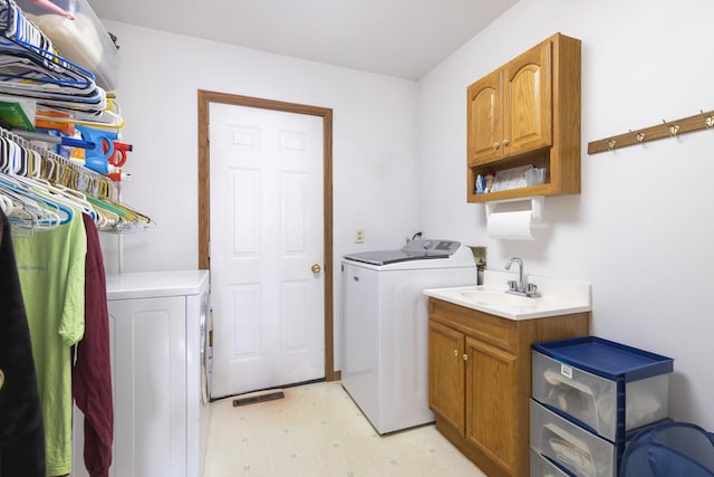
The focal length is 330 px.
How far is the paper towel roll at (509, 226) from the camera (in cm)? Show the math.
Edge pixels: (486, 226), (531, 225)
Physical span ≈ 25.2 cm
Span in pixels = √((531 - 486)² + (226 - 225)²) = 45 px
Depth = focal length · physical span / span in pixels = 330 · 25.2 / 45 = 184.8 cm
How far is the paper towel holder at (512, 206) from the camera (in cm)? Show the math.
Edge pixels: (485, 208), (543, 208)
Physical span ≈ 30.7 cm
Span in pixels = 543 - 485 = 58 px
Depth = focal length · physical span / span in pixels = 330 · 30.7 / 58 = 174.7 cm
